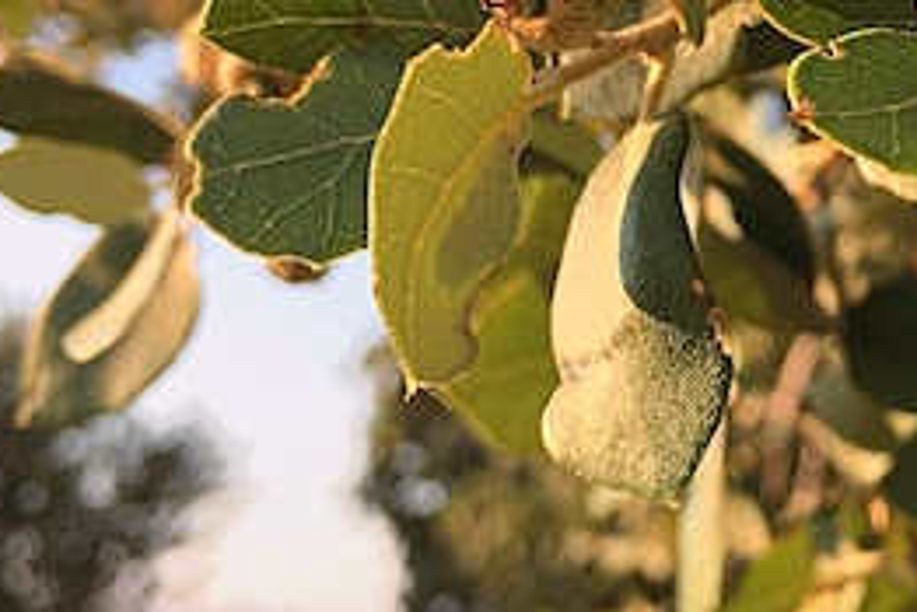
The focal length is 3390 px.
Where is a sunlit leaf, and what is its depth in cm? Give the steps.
Position in the image: (446, 201)
Opposite edges: (414, 382), (484, 29)
Size in the image = √((484 - 414)² + (382 - 29)²) = 360 px
Actual size ≈ 3.0 cm
Distance = focal length × actual size / size in the image = 3390 × 3.0 / 360 = 28.2 cm
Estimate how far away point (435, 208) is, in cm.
28.2
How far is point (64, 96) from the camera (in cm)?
41.3
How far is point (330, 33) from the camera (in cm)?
31.5
